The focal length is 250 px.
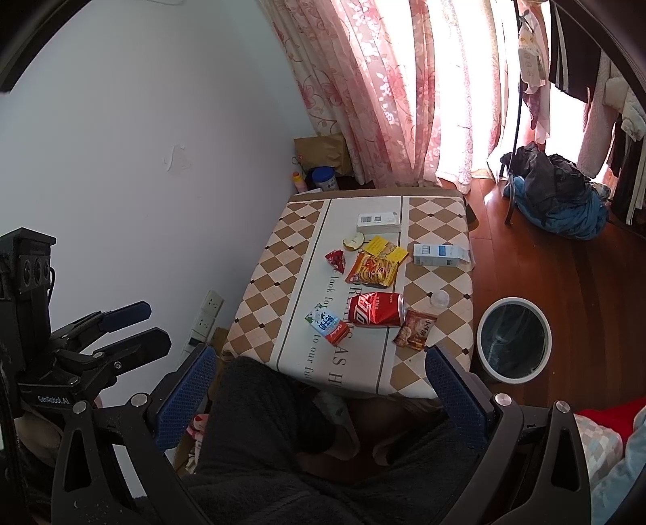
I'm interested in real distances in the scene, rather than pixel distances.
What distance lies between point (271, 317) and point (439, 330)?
391 millimetres

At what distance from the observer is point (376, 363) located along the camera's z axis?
1.526 feet

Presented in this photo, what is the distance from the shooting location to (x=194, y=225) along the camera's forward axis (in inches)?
33.10

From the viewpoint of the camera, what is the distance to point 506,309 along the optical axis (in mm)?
592

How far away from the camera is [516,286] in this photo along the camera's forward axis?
82.3 centimetres

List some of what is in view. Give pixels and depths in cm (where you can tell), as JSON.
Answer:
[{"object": "brown snack wrapper", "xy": [416, 329], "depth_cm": 45.2}, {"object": "clear bottle cap", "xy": [439, 300]}, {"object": "white flat box", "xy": [378, 222], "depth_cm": 61.6}, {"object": "orange noodle bag", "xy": [374, 269], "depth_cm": 56.5}, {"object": "blue-white box", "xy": [440, 255], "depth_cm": 50.7}, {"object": "small table", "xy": [283, 259], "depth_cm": 70.2}]

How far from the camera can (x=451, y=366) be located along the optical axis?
87 mm

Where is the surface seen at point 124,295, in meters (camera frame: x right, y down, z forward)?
(-0.620, 0.066, 0.604)

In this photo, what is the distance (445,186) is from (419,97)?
57.7 cm

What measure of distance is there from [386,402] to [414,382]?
429mm

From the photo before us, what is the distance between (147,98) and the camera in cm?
52.8

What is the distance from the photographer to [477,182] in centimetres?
119.0

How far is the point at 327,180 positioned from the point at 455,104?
812mm

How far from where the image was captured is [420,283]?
0.524 meters

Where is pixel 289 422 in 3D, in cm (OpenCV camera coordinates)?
(-7.1, 32.8, 48.2)

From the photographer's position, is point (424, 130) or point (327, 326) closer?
point (327, 326)

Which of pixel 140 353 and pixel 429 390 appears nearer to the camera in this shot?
pixel 140 353

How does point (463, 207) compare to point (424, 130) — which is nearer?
point (463, 207)
